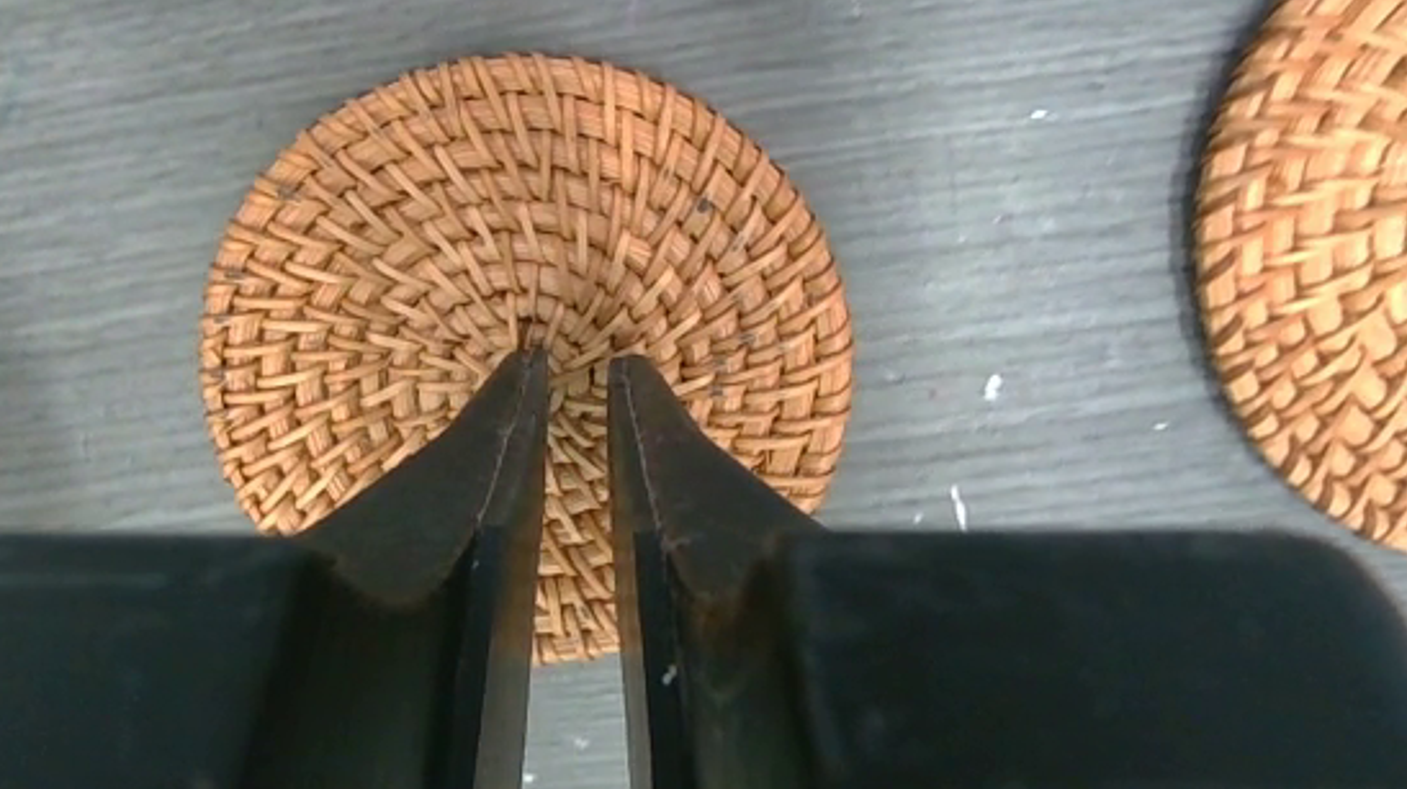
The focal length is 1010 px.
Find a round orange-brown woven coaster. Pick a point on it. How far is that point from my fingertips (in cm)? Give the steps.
Where the fingertips would meet: at (575, 374), depth ≈ 14.9 cm
Round orange-brown woven coaster: at (562, 201), depth ≈ 14.5 cm
Forward = object depth - fingertip depth = 14.5 - 14.9 = -0.4 cm
Right of the fingertips ≈ -0.2 cm
Down from the fingertips ≈ -2.5 cm
Total distance = √(forward² + right² + down²) = √((-0.4)² + (-0.2)² + (-2.5)²) = 2.5 cm
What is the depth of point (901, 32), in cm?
14.4
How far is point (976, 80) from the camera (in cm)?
14.5
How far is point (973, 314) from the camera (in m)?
0.152
